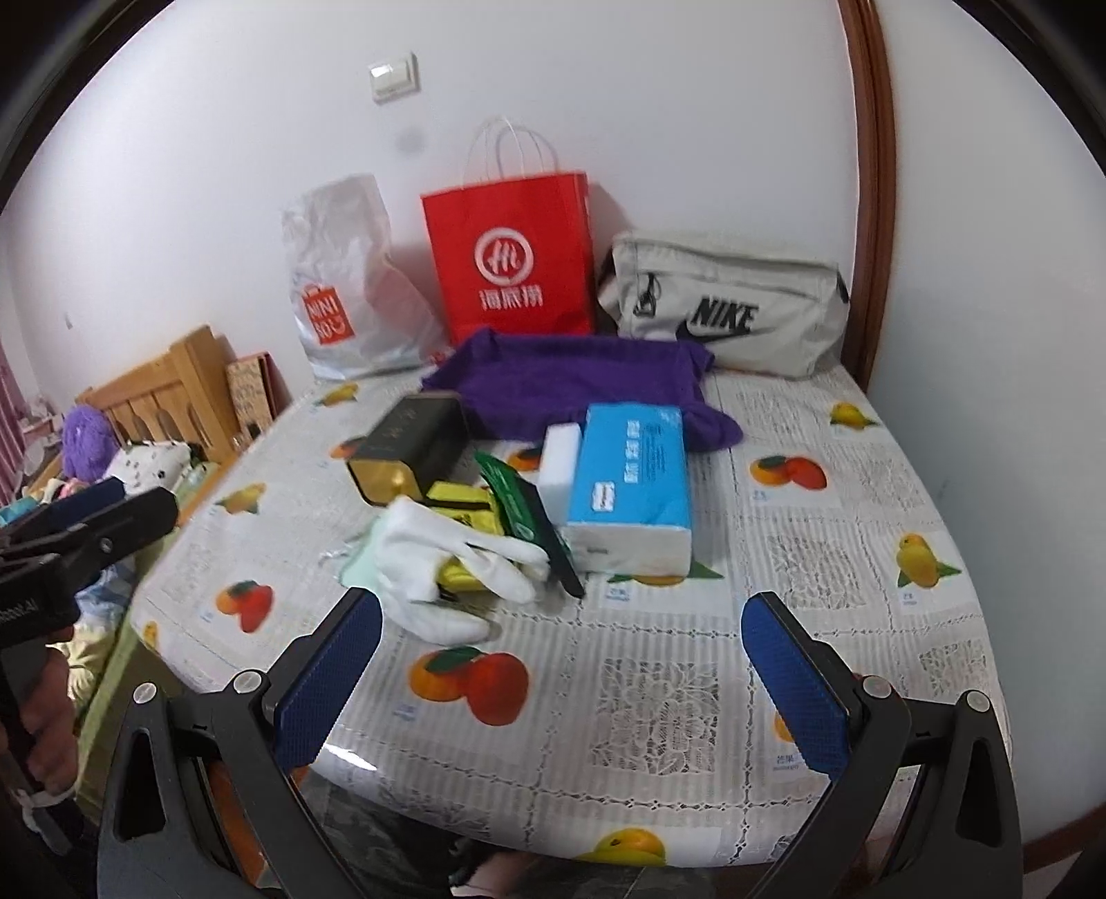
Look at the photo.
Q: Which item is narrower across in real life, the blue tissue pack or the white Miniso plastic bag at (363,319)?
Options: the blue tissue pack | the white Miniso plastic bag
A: the blue tissue pack
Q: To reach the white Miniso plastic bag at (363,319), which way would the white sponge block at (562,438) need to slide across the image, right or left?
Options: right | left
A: left
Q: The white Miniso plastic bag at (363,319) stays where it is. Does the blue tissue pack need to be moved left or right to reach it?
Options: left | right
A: left
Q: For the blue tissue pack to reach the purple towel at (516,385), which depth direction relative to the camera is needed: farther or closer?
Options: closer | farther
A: farther
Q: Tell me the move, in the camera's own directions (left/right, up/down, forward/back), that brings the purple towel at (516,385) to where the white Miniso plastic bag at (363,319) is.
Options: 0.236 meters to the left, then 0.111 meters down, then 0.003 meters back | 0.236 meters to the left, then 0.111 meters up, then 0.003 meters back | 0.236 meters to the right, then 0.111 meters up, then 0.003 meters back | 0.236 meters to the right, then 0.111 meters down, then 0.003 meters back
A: 0.236 meters to the left, then 0.111 meters up, then 0.003 meters back
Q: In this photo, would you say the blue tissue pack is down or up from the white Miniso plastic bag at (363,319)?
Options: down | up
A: down
